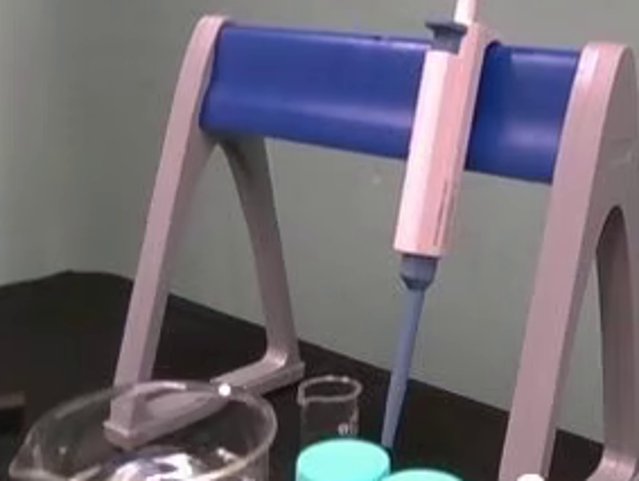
depth reading for point (125, 226) (meters) ... 1.425
point (39, 159) distance from lens (meters) ... 1.558
distance from camera to point (448, 414) (meters) ... 0.642
depth to point (25, 292) (meters) ... 0.906
point (193, 89) camera depth (meters) ... 0.582
depth to point (378, 220) (meters) ... 1.063
depth at point (610, 220) (meters) ... 0.441
direct distance point (39, 159)–point (448, 414) (meters) ... 1.099
